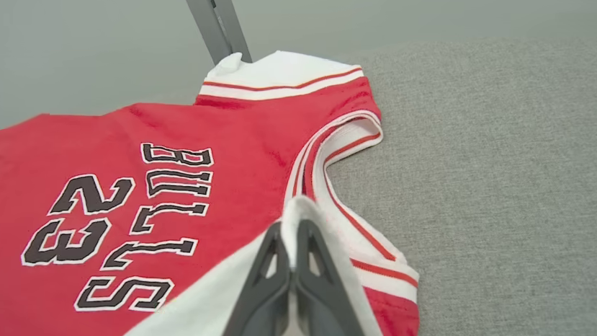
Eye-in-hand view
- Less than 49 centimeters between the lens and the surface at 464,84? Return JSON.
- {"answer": true}
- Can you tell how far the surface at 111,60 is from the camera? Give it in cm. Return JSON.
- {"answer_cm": 71.8}
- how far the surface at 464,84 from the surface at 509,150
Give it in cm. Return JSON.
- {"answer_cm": 8.5}
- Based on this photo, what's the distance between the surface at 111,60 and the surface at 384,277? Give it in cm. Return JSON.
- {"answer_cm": 73.6}
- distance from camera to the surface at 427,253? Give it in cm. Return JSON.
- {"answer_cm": 19.7}
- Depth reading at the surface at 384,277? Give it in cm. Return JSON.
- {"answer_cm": 17.8}
